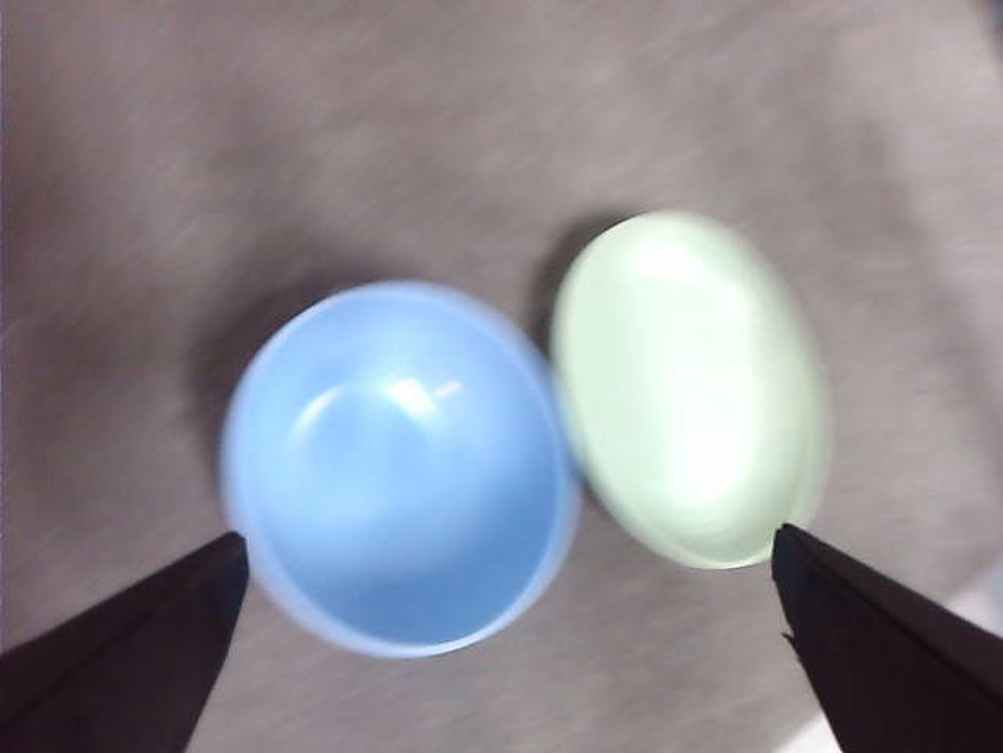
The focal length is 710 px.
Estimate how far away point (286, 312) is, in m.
0.303
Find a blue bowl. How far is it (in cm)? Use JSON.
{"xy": [401, 482], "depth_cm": 31.4}
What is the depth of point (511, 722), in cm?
31.9
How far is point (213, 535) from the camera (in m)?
0.272
